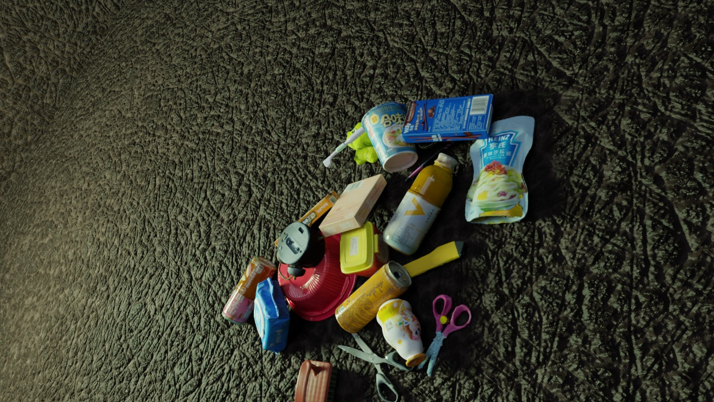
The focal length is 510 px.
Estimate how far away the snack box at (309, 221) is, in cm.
107.1
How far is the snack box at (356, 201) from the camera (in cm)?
98.0
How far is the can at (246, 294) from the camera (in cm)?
111.8
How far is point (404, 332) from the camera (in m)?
0.818
